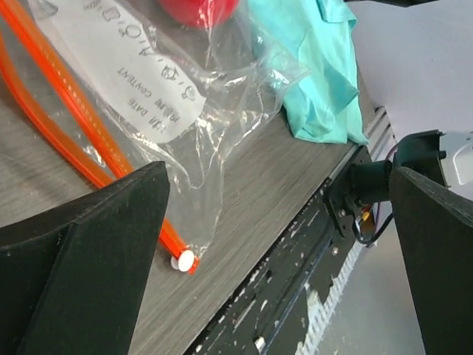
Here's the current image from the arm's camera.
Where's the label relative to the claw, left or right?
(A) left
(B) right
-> A
